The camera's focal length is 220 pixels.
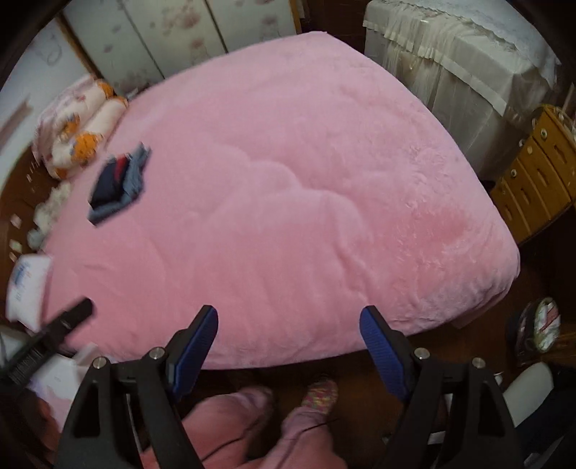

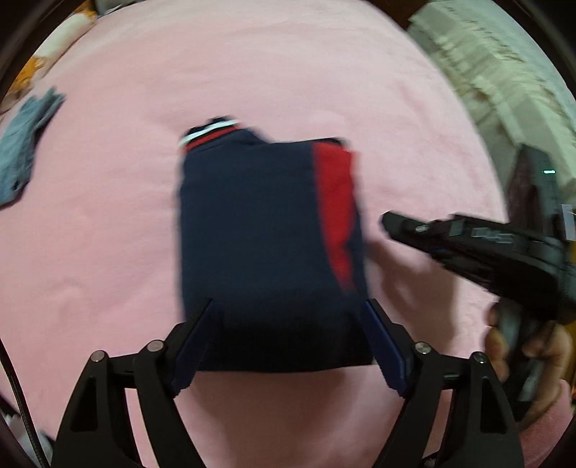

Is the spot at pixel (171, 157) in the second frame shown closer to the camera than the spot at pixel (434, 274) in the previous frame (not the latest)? Yes.
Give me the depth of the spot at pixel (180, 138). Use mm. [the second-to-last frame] ~628 mm.
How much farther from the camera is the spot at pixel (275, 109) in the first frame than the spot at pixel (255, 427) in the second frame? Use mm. 411 mm.
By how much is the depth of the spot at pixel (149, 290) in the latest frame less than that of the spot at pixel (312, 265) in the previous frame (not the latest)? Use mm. 197 mm.
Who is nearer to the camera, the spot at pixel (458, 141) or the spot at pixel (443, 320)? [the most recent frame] The spot at pixel (443, 320).
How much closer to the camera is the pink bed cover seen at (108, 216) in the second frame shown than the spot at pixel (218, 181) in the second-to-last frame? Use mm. 309 mm.
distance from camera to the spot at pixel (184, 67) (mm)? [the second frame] ~255 mm.
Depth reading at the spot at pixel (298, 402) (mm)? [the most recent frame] ~181 mm.
